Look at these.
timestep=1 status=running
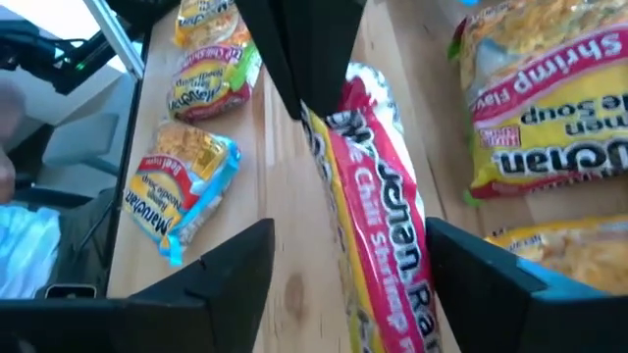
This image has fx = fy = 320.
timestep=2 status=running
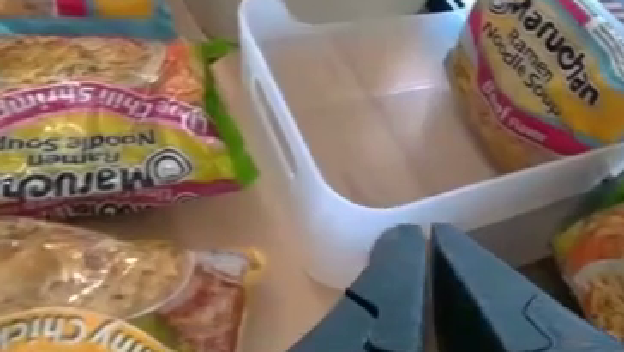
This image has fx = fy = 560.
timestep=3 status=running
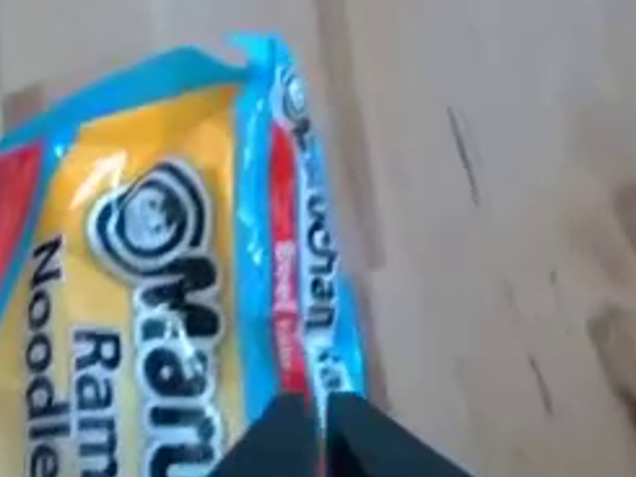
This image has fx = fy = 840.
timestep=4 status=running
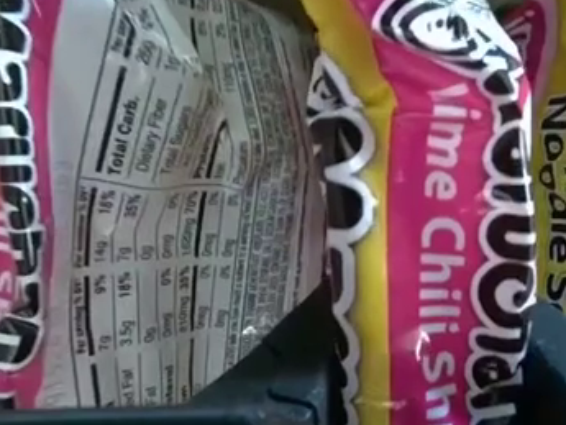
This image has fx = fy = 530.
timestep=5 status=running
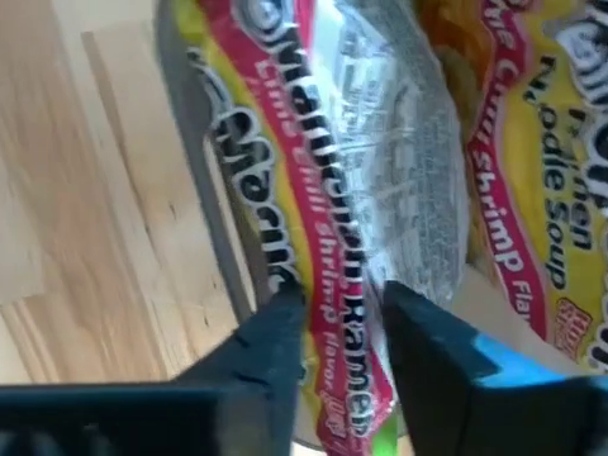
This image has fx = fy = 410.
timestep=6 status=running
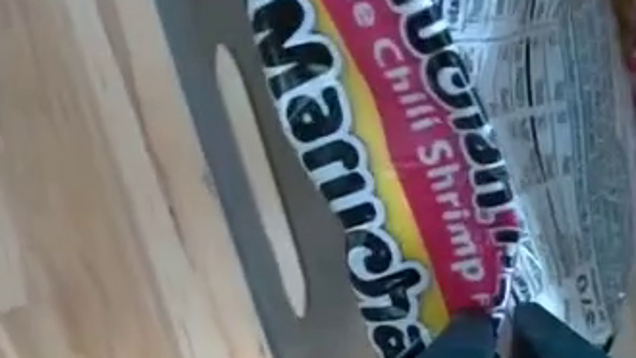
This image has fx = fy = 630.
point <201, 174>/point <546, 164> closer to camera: point <546, 164>
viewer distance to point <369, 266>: 100 millimeters
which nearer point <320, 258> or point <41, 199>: point <320, 258>
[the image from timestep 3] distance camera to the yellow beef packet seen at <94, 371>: 127 millimeters
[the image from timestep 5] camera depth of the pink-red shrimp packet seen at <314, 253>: 94 millimeters
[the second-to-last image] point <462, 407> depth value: 62 millimeters
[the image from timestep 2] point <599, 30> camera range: 251 millimeters
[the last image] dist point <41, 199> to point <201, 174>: 46 millimeters
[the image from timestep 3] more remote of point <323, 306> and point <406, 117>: point <406, 117>
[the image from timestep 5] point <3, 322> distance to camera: 179 millimeters
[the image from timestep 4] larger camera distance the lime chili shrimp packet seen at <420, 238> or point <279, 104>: point <279, 104>
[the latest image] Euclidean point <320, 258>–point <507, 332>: 35 millimeters
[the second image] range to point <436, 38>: 368 millimeters
